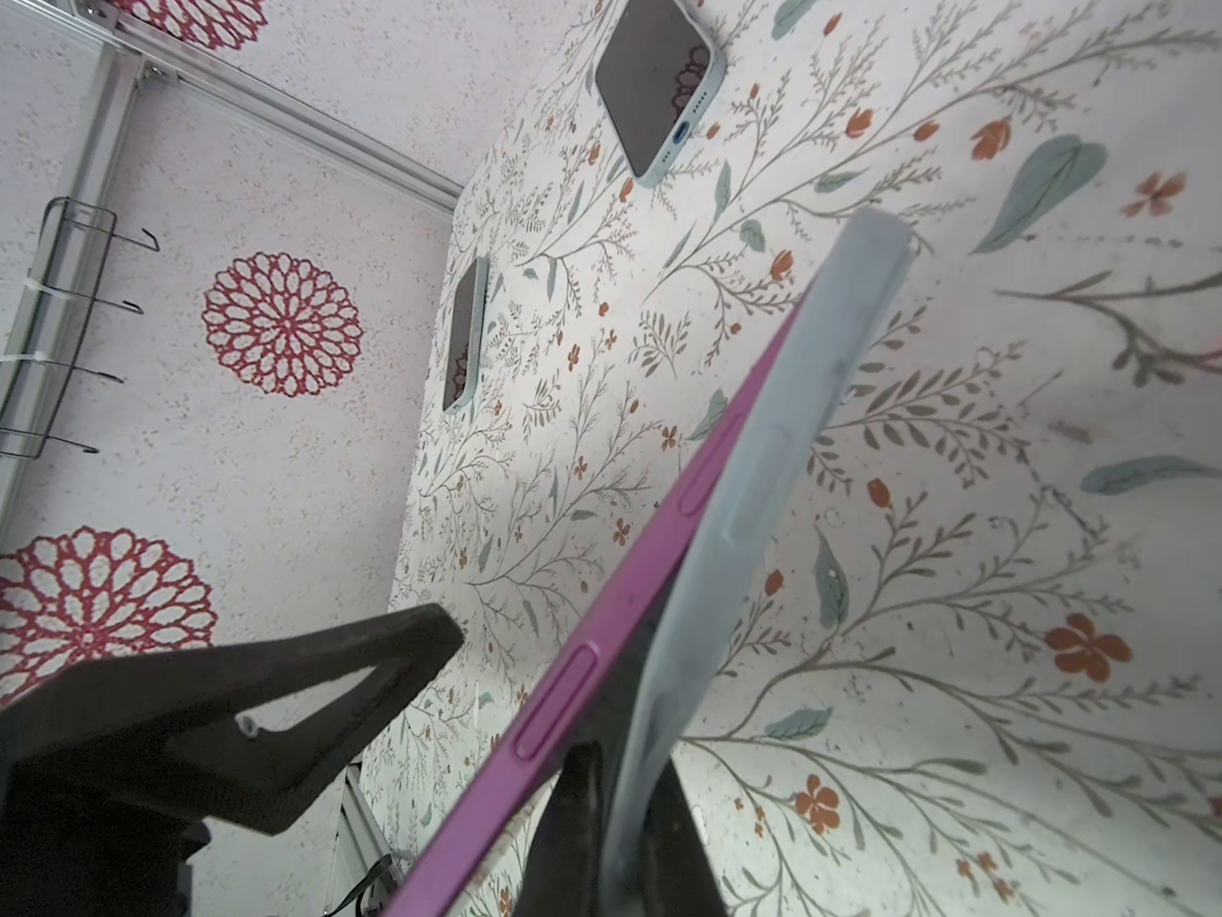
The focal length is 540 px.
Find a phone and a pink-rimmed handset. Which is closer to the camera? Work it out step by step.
Phone: at (461, 374), depth ≈ 55.2 cm
Pink-rimmed handset: at (521, 760), depth ≈ 7.4 cm
Compare the depths: 7.4 < 55.2
Answer: pink-rimmed handset
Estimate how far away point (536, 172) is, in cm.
50.2
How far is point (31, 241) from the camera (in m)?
0.551
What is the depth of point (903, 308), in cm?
17.8
